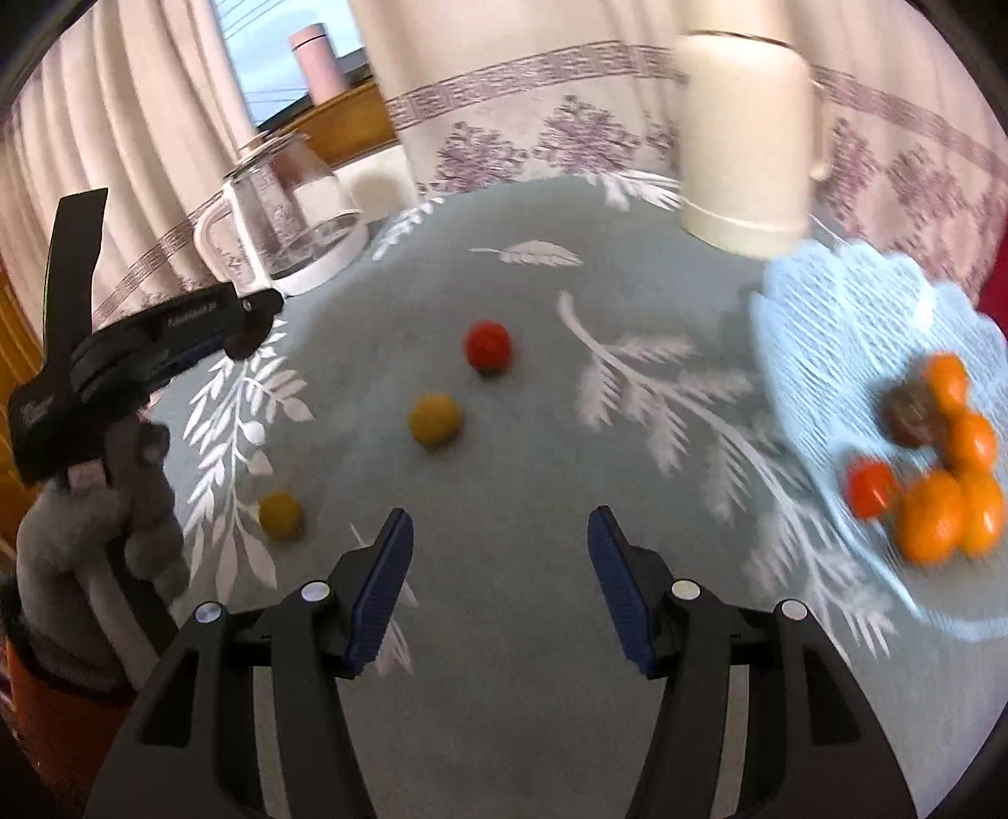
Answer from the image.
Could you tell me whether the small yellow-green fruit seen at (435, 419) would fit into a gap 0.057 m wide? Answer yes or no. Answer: yes
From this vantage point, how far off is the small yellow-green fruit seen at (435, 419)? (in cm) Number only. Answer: 19.1
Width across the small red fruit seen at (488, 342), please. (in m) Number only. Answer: 0.026
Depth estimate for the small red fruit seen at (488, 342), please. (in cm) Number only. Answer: 21.1
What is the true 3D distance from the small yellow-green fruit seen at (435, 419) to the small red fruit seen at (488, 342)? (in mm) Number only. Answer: 53
